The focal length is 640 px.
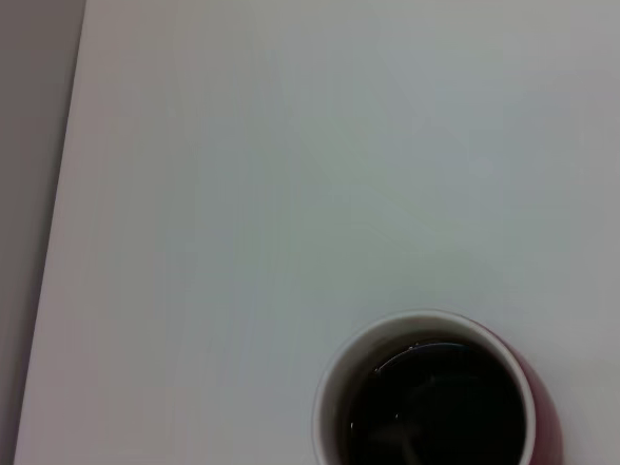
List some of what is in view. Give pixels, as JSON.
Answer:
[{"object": "cup", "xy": [542, 409]}]

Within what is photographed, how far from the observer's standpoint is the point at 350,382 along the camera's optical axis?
0.267 m

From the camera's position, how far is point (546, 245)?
32.2cm

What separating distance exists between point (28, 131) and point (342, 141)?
0.731ft

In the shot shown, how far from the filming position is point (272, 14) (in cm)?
45.1

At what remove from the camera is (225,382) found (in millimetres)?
352

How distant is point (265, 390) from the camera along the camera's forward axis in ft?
1.121

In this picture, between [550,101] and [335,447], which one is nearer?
[335,447]

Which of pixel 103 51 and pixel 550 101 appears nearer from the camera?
pixel 550 101

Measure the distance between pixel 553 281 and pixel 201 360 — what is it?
19.0 cm

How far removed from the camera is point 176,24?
0.481 m

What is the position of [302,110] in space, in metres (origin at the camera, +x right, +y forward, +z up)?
(-0.005, 0.408, 0.078)

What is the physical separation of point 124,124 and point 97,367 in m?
0.174

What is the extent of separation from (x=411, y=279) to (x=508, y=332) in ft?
0.179

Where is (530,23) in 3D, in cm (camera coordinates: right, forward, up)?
(12.6, 37.6, 12.0)

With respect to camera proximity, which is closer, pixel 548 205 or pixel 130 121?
pixel 548 205

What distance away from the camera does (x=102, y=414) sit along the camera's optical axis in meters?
0.370

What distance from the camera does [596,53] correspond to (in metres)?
0.355
